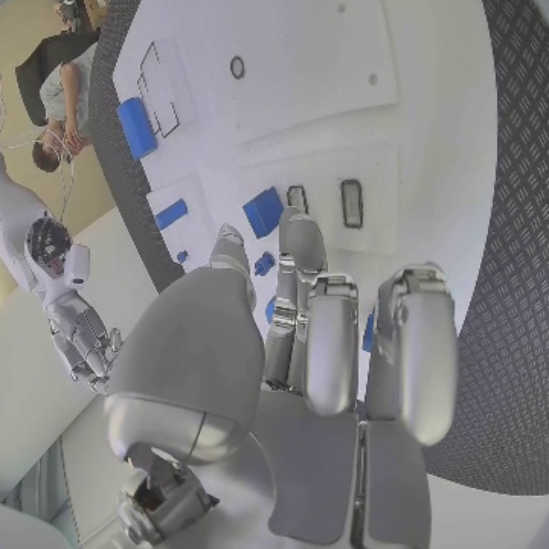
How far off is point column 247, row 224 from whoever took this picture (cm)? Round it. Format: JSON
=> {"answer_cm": 18}
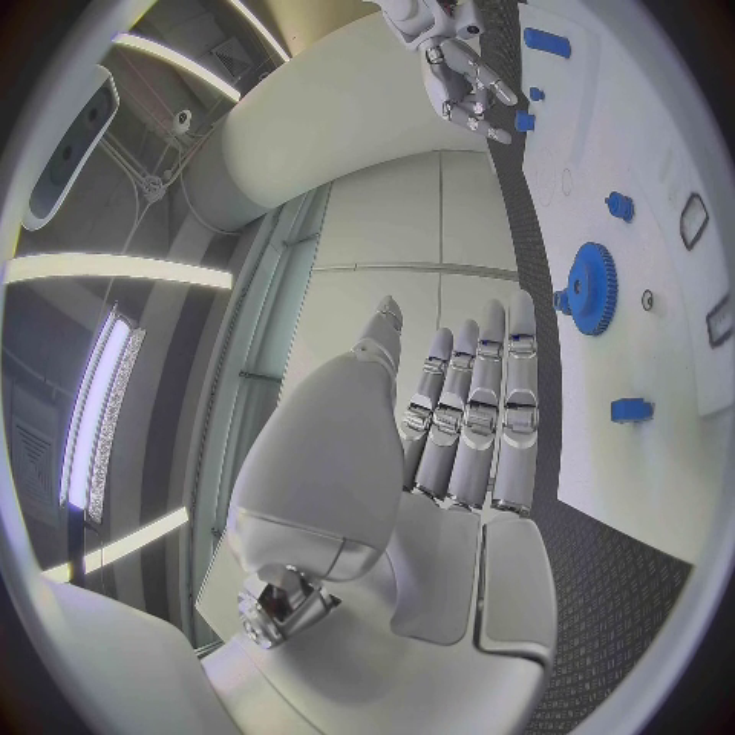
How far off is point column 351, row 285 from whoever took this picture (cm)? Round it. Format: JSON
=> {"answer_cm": 111}
